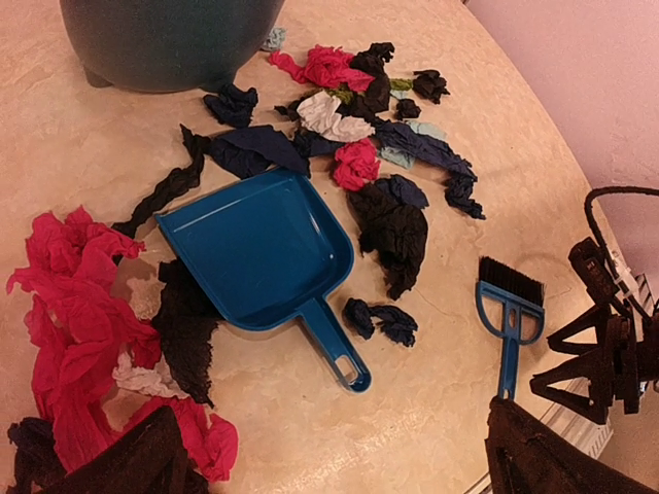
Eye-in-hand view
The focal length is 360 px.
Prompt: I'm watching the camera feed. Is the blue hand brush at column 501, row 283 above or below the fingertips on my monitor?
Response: Above

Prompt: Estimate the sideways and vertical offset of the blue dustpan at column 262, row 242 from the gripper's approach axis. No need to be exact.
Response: Left by 5 centimetres, down by 3 centimetres

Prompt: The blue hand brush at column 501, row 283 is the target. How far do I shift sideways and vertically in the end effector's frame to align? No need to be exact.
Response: Right by 18 centimetres, down by 10 centimetres

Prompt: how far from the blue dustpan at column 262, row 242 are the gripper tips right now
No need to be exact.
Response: Approx. 20 centimetres

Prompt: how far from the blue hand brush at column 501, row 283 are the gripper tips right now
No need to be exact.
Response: Approx. 32 centimetres

